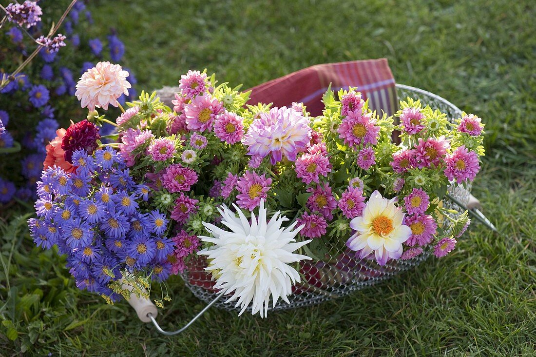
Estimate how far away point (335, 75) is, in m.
2.057
